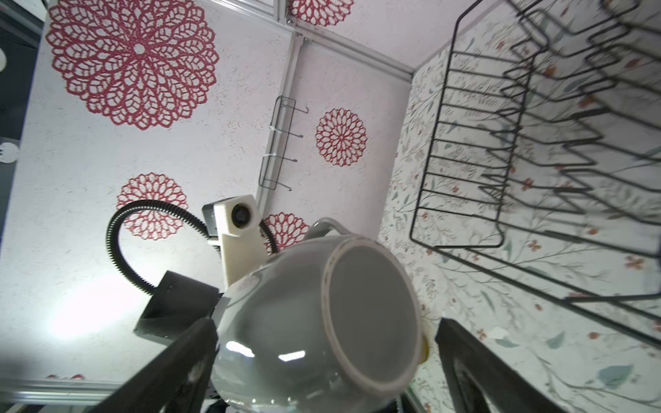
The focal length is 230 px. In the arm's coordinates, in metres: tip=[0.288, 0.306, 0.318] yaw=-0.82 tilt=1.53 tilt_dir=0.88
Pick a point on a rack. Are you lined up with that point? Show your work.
Rack: pixel (549, 108)
Spot straight below the gripper: (325, 332)
Error right in the picture ~ 0.107 m
Error up in the picture ~ 0.270 m
Picture right, in the arm's axes = (cos(yaw), sin(yaw)) = (cos(-0.82), sin(-0.82)) = (0.682, -0.731)
Picture up, in the arm's axes = (-sin(yaw), cos(yaw)) = (0.731, 0.682)
Move = error right * picture right + error up * picture up = 0.107 * (0.682, -0.731) + 0.270 * (0.731, 0.682) = (0.270, 0.106) m
Target = tip + move = (0.288, 0.306) + (0.270, 0.106) = (0.558, 0.412) m
Length of the move = sqrt(0.270**2 + 0.106**2) = 0.290 m
Lined up (within 0.02 m)? 0.290 >= 0.02, so no
